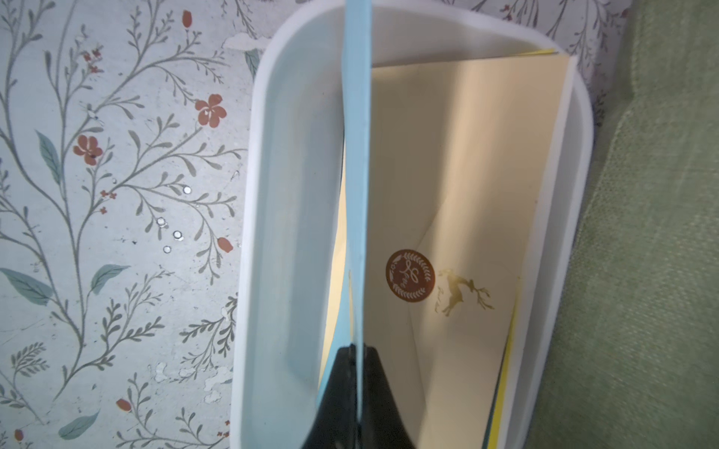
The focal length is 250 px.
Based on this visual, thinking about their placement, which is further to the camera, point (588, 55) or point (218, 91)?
point (588, 55)

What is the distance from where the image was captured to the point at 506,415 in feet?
0.451

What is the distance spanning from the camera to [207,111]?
0.530 feet

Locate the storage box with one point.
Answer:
(296,195)

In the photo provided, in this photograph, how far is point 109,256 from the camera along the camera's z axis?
166 millimetres

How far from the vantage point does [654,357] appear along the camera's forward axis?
110 millimetres

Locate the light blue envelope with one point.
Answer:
(356, 155)

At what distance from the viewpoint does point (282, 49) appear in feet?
0.326

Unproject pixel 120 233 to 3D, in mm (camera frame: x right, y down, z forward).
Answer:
(-156, 8, 165)

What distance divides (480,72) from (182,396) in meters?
0.275

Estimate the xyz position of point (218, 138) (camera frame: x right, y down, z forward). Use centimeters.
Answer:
(-9.1, -5.0, 16.5)

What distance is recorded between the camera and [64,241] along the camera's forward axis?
0.162 meters

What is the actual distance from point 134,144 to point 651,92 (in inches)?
11.08

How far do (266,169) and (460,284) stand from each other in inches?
4.49

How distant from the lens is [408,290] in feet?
0.483

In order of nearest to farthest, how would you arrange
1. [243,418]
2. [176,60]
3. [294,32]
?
[294,32], [243,418], [176,60]

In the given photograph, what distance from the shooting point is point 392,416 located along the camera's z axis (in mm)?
64

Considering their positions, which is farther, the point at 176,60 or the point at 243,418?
the point at 176,60

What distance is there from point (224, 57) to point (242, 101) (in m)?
0.026

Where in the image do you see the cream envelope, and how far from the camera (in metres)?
(466, 155), 0.128 metres
